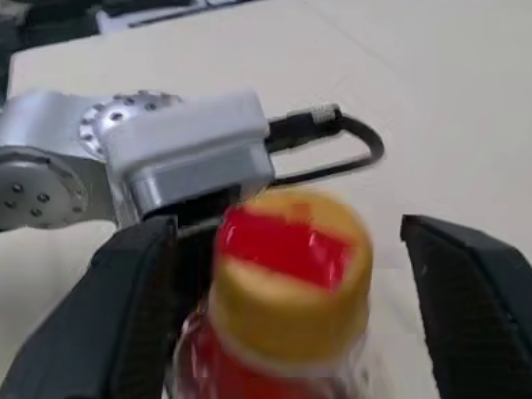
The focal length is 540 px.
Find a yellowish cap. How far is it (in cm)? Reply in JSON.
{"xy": [289, 297], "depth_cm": 8.8}
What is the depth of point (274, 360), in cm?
9.5
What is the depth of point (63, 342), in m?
0.063
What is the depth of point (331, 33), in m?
0.580
